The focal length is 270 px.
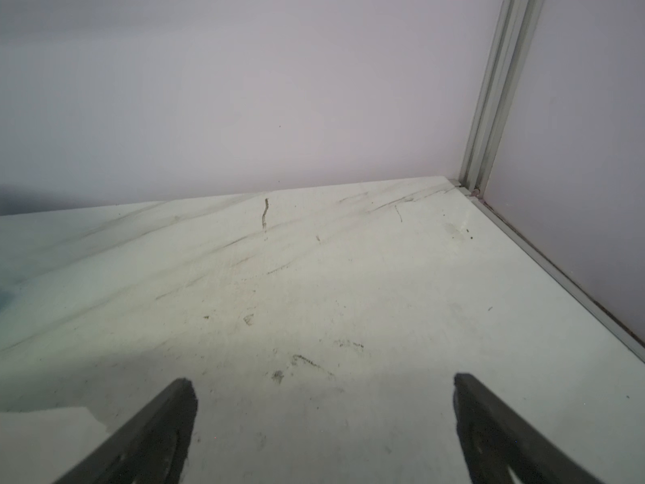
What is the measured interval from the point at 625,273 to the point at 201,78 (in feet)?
1.63

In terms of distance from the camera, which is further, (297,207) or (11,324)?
(297,207)

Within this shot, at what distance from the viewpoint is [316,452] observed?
6.34 inches

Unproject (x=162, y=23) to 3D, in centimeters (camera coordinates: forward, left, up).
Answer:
(30.3, 18.4, 23.5)

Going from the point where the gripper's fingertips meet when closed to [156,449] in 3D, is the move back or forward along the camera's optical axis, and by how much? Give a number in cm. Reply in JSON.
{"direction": "back", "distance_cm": 2.0}

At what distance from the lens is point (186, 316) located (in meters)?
0.24

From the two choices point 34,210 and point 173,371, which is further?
point 34,210

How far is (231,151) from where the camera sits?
0.39m

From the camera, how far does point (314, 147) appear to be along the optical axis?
1.317ft

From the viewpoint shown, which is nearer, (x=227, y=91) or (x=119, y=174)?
(x=227, y=91)

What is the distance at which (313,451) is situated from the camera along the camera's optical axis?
0.16 metres

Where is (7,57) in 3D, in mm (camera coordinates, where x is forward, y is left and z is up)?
(303, 364, 199)

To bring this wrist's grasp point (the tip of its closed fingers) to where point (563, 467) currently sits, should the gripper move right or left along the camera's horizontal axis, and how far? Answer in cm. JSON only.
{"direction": "right", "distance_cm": 5.3}

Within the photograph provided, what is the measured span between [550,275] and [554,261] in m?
0.10

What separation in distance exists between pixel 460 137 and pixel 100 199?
55.8 centimetres

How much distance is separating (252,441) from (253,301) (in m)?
0.10

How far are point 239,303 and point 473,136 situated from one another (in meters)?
0.40

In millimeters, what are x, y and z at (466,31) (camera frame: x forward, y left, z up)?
(343, -185, 254)

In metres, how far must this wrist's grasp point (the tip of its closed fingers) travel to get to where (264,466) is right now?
0.10

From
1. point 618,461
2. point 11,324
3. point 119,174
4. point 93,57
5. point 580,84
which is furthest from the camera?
point 119,174

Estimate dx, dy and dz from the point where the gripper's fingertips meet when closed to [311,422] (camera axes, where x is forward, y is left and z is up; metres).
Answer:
(0.077, 0.005, -0.057)

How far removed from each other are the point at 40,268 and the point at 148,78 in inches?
9.30

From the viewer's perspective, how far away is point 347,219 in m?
0.34

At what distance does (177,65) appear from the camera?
0.33m

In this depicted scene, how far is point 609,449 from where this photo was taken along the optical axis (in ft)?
0.52

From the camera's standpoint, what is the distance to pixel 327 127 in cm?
38.8

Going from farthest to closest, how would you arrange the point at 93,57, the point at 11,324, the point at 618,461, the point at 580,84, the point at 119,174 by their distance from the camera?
1. the point at 119,174
2. the point at 93,57
3. the point at 580,84
4. the point at 11,324
5. the point at 618,461
